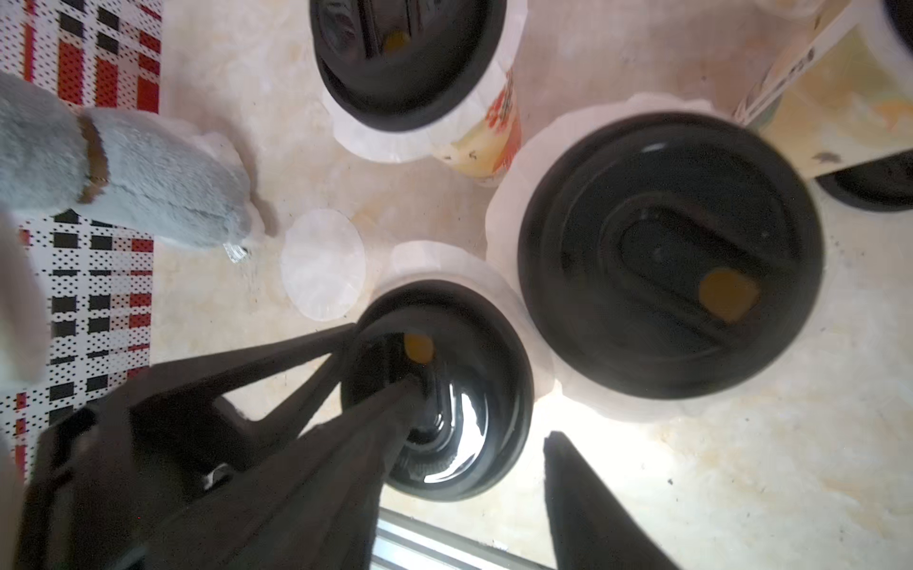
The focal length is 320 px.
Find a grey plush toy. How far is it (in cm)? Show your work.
Pixel: (131, 167)
Edges: (118, 224), (138, 111)
Size in the image = √((138 - 118)² + (224 - 111)²) = 115 px
True size ≈ 10.9 cm
Depth = focal length × true size / size in the image = 320 × 10.9 / 115 = 30.3 cm
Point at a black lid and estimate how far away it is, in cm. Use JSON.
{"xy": [670, 256], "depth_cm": 9.9}
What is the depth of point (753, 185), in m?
0.090
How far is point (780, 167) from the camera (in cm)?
9.0
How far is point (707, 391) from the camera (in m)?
0.098
